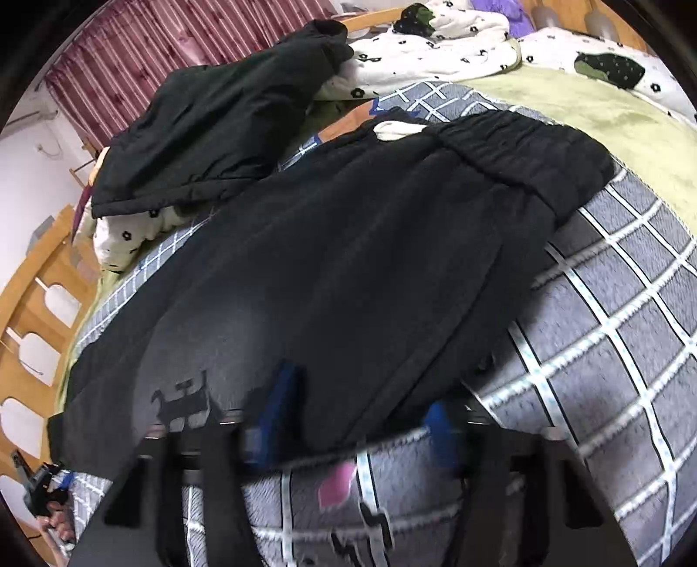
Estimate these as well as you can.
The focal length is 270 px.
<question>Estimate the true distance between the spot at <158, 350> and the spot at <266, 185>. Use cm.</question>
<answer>The real-world distance between the spot at <158, 350> and the spot at <266, 185> is approximately 21.3 centimeters.</answer>
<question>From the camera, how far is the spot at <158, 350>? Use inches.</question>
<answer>The range from the camera to the spot at <158, 350> is 6.4 inches.</answer>
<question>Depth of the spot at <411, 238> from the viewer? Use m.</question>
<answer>From the viewpoint of this photo, the spot at <411, 238> is 0.113 meters away.</answer>
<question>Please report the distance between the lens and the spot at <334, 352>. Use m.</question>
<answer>The spot at <334, 352> is at a depth of 0.112 meters.</answer>
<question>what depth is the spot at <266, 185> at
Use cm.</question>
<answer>The distance between the lens and the spot at <266, 185> is 28.2 centimeters.</answer>
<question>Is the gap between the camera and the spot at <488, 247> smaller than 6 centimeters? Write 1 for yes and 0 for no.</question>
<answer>0</answer>
